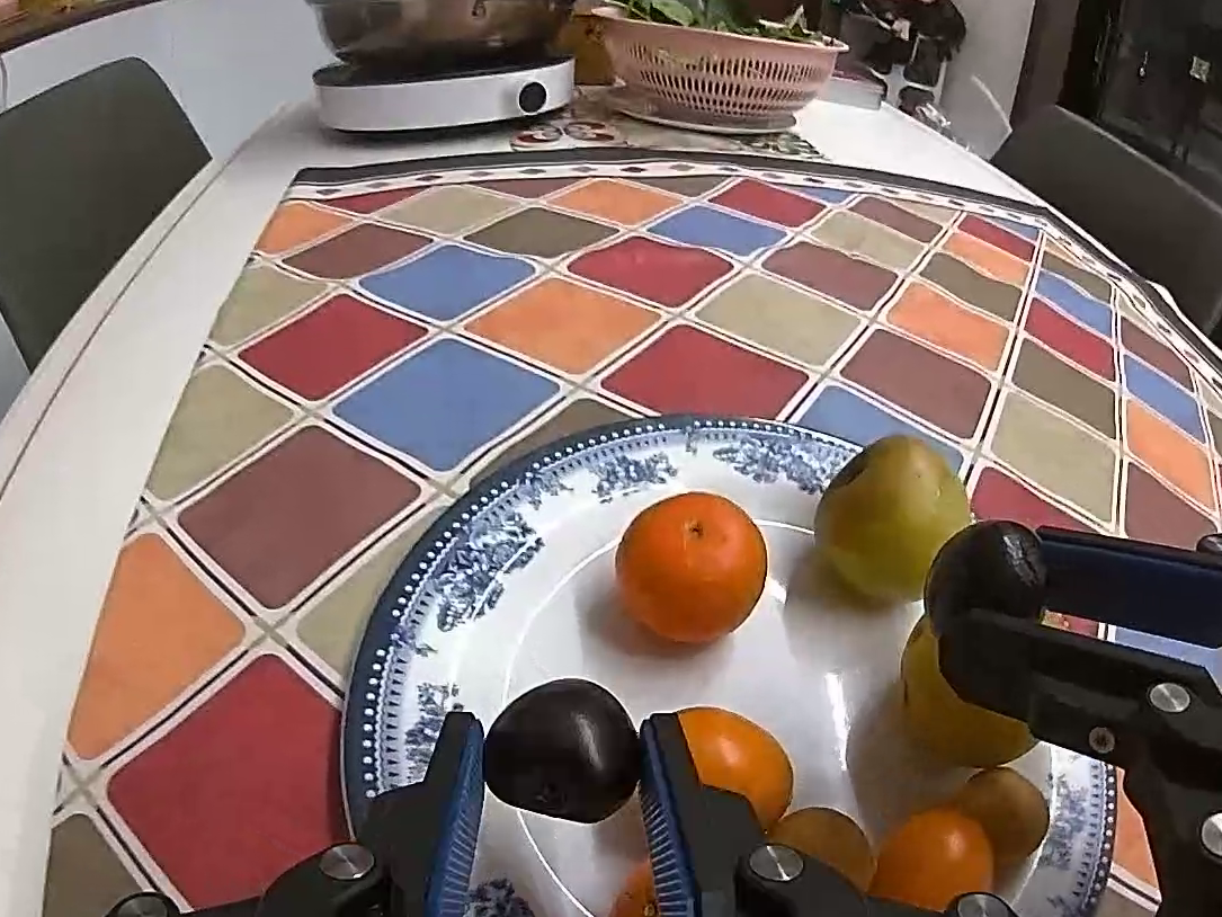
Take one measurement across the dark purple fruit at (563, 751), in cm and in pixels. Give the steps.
True span ≈ 2.4 cm
Opposite edges: (549, 814), (581, 679)
Apparent span = √((581 - 549)² + (814 - 679)²) = 139 px
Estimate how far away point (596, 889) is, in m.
0.145
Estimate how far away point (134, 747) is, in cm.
16.6
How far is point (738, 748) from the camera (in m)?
0.142
